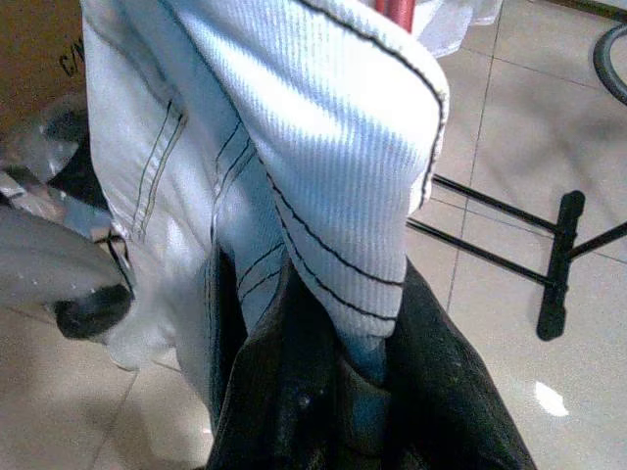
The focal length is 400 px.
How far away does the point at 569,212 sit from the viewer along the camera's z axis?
89.2 cm

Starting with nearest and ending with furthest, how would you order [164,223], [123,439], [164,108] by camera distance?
[164,108] → [164,223] → [123,439]

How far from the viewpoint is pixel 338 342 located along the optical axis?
0.203ft

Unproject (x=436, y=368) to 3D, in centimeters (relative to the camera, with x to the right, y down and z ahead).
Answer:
(1.8, 2.0, 5.8)

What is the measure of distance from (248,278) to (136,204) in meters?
0.11

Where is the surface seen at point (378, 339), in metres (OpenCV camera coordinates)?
(0.010, 0.017, 0.061)

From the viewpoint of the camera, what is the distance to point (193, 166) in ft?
0.46

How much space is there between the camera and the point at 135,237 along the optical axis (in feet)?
0.66

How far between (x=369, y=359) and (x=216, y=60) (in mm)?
53

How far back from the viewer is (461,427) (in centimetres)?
5.5

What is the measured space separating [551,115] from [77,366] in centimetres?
123.3

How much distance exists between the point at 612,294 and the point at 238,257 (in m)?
0.99

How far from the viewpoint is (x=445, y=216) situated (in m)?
0.90

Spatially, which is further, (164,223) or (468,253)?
(468,253)

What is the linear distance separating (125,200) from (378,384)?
167 mm

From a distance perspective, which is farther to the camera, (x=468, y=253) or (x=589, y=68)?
(x=589, y=68)

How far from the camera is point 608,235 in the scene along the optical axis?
72.8cm

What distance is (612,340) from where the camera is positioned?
805mm

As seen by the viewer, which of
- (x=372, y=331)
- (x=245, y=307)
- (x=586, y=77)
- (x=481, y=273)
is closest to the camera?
(x=372, y=331)

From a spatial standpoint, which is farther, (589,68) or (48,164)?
(589,68)

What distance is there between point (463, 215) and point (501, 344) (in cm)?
28.7

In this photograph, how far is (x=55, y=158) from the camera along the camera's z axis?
741 mm

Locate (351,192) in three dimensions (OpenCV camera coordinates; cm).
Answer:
(0.5, -0.5, 5.5)
